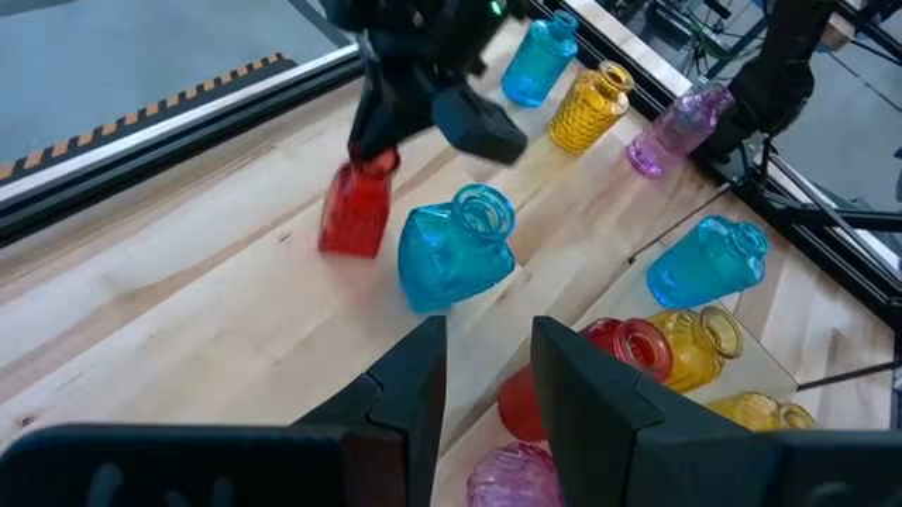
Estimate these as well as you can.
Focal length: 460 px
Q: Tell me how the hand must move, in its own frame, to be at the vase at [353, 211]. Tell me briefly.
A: It's 8.9 centimetres left, 3.2 centimetres down and 24.8 centimetres forward.
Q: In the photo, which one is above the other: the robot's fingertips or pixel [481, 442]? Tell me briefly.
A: The robot's fingertips appear above pixel [481, 442] in the photo.
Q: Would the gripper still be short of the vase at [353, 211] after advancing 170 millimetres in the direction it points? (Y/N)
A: Y
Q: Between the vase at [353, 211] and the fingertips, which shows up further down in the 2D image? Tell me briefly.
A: In the 2D image, the fingertips appear further down.
